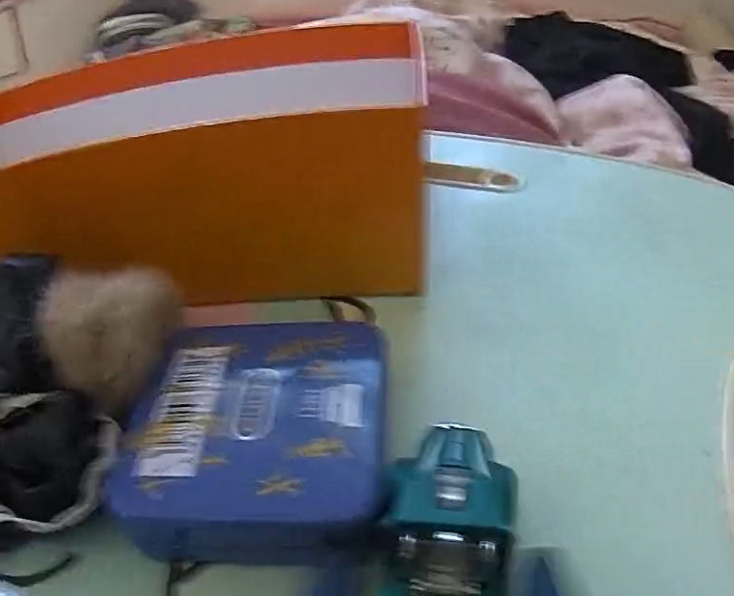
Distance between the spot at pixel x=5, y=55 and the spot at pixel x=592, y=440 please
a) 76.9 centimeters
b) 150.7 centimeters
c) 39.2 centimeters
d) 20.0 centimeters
b
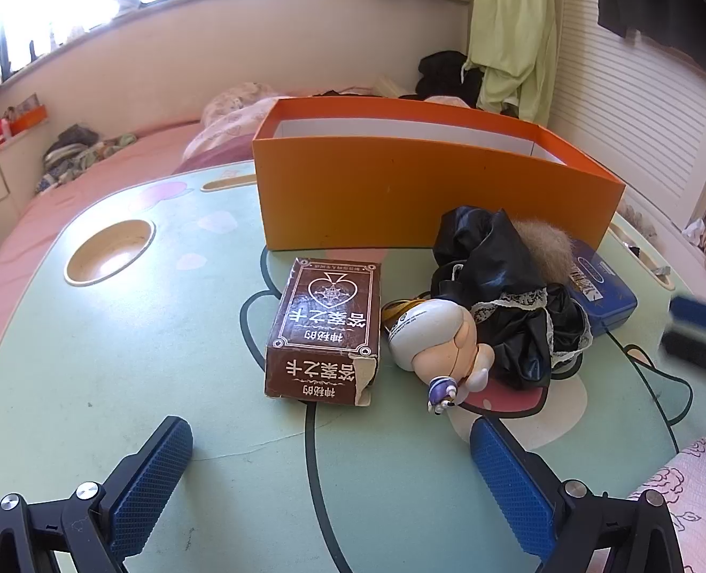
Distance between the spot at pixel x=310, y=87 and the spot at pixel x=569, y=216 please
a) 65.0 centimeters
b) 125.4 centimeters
b
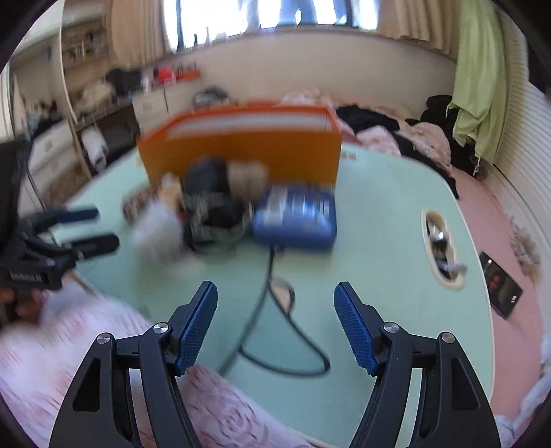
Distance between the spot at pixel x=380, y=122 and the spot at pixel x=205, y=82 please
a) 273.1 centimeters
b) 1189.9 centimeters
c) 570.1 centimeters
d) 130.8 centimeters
d
